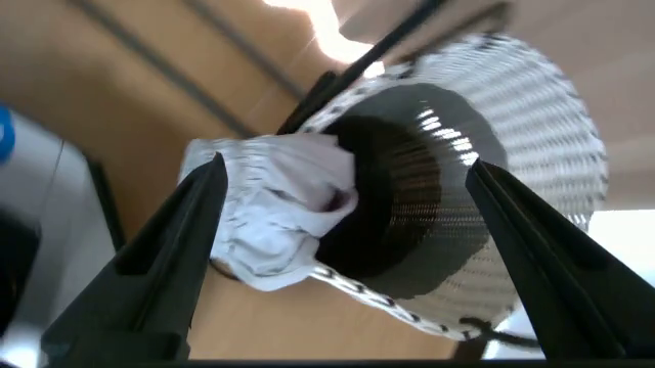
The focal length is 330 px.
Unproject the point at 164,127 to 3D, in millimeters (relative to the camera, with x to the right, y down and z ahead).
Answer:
(-329, -119, 676)

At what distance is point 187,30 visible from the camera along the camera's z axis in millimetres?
699

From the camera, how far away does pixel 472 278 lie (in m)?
0.511

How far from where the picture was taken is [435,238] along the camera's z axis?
2.234 ft

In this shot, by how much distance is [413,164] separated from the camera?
76.7 cm

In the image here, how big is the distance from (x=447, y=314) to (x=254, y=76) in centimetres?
61.0

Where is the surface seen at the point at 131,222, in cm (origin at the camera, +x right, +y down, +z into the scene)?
(-37.8, 7.1, 64.5)

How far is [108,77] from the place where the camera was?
646 millimetres

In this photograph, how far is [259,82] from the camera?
2.457 ft

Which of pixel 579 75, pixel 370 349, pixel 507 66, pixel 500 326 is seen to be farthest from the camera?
pixel 370 349

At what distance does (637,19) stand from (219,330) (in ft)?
2.970

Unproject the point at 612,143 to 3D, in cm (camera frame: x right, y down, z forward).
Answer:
(63.3, -9.4, 73.0)

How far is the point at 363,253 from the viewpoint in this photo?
30.83 inches

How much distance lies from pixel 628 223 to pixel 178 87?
1.066 metres

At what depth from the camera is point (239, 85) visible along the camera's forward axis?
0.734 metres

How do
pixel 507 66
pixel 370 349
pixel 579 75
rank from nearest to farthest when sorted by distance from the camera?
pixel 507 66, pixel 579 75, pixel 370 349

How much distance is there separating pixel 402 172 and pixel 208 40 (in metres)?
0.524

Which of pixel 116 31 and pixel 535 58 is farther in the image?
pixel 116 31

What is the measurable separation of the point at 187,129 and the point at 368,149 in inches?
15.51

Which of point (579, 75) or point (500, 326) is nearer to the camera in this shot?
point (500, 326)

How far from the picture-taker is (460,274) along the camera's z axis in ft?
1.763

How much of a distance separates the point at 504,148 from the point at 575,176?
0.122 m

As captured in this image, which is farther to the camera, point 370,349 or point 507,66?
point 370,349
